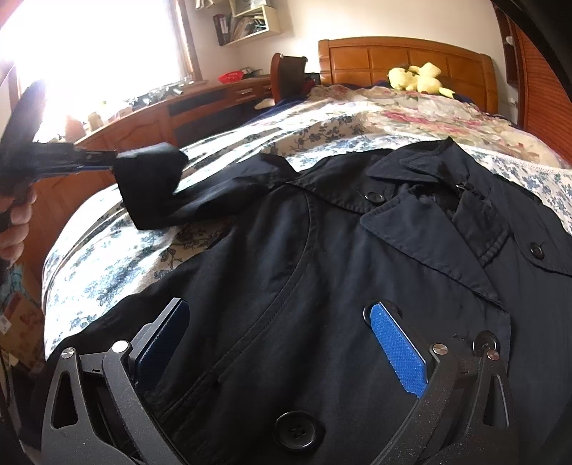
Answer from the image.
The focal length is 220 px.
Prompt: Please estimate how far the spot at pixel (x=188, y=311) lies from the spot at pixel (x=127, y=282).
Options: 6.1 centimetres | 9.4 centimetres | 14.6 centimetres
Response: 14.6 centimetres

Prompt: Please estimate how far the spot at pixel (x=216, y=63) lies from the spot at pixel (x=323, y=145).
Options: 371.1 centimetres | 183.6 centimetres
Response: 183.6 centimetres

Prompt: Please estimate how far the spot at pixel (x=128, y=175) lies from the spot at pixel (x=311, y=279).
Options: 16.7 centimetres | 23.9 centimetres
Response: 23.9 centimetres

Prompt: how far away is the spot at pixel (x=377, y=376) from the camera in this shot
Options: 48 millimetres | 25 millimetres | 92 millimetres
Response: 92 millimetres

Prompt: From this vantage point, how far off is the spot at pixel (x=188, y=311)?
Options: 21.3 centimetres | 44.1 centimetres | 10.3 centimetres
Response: 10.3 centimetres

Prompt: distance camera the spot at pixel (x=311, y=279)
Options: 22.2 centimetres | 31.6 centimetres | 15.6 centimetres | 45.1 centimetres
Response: 15.6 centimetres

